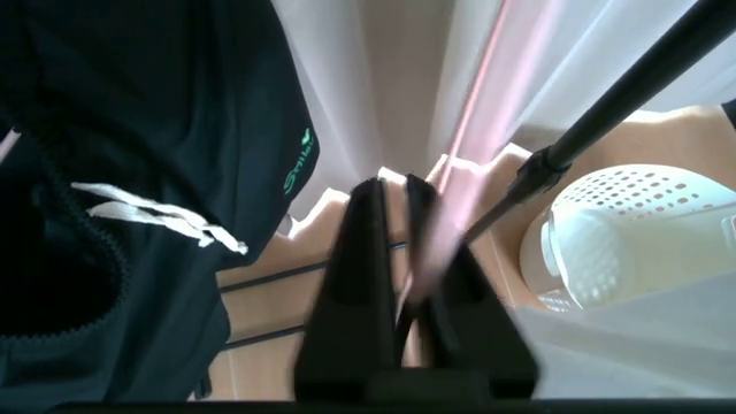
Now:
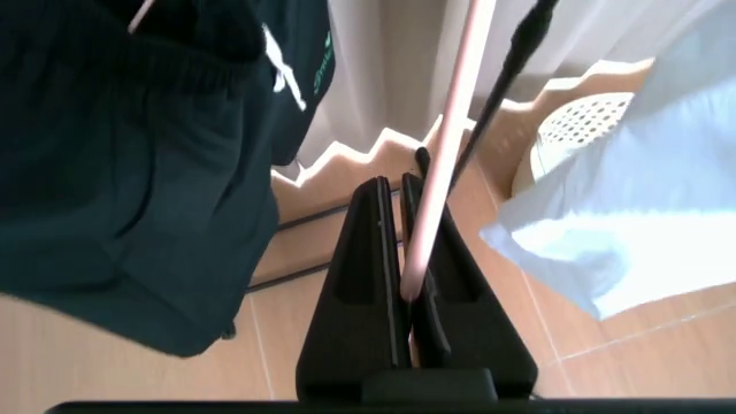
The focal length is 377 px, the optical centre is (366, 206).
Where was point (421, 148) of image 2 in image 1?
hidden
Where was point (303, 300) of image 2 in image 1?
[285, 361]
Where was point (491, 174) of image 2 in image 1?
[498, 232]
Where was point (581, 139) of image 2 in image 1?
[600, 202]
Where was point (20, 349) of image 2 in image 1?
out of view
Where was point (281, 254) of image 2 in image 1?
[265, 308]
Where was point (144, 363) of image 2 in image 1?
out of view
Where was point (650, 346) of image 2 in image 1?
out of view
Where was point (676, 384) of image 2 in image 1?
out of view
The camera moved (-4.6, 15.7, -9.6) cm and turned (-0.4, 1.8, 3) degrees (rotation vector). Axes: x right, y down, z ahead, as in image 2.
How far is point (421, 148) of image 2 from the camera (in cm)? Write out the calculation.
Match in image 1: hidden, so can't triangulate
Estimated depth ≈ 125.7 cm
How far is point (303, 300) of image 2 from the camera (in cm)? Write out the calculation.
Match in image 1: (285, 361)
Lens distortion: small
Corrected for the turn = (285, 361) rotated by (0.4, -1.8, -3) degrees = (281, 363)
Disparity in y = 363 − 300 = 63 px
Pixels from centre = 363 − 206 = 157 px
Depth = (focal length × move down − pixels from centre × move ahead) ÷ disparity = (377 × 15.7 − 157 × (-9.6)) ÷ 63 = (5918.9 − (-1507.2)) ÷ 63 = 7426.1 ÷ 63 = 117.9 cm
